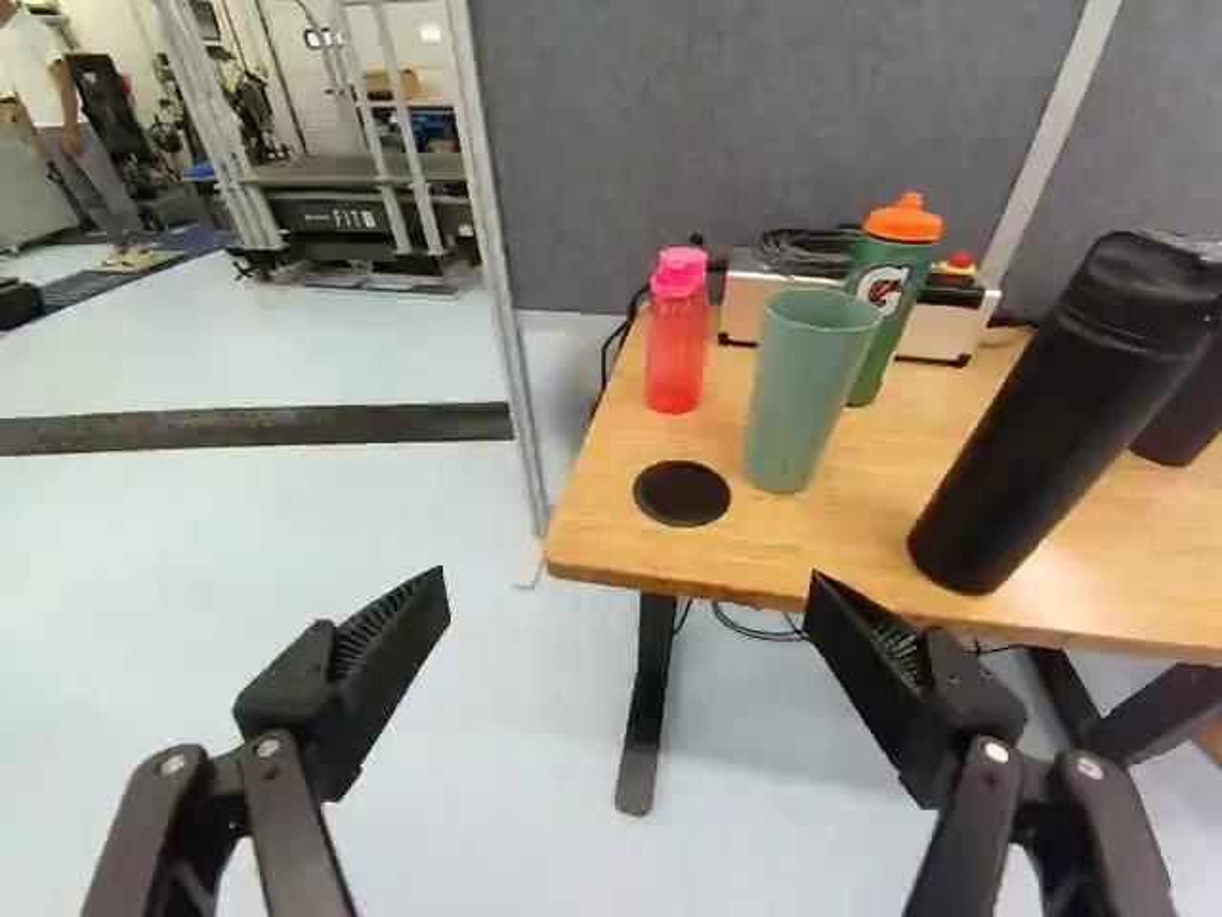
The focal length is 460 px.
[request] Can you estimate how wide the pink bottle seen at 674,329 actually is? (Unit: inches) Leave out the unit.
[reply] 2.4
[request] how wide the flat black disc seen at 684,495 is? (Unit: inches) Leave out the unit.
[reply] 3.7
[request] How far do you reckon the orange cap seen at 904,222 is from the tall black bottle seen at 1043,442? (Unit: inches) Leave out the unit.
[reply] 11.2
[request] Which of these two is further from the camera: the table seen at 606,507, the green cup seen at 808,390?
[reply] table
